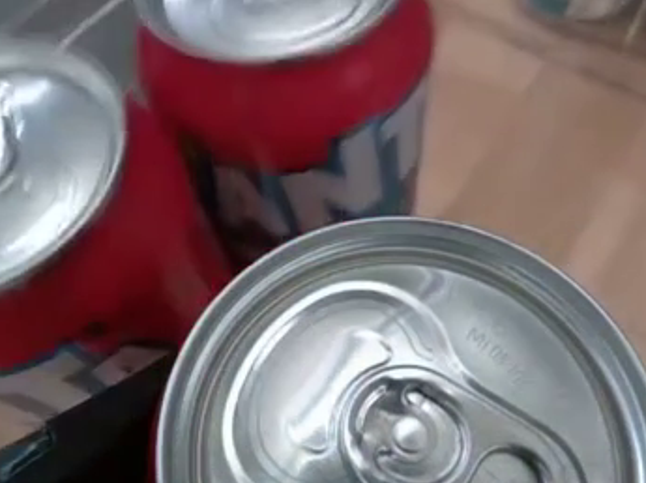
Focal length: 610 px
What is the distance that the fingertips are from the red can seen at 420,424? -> roughly 0.048 m
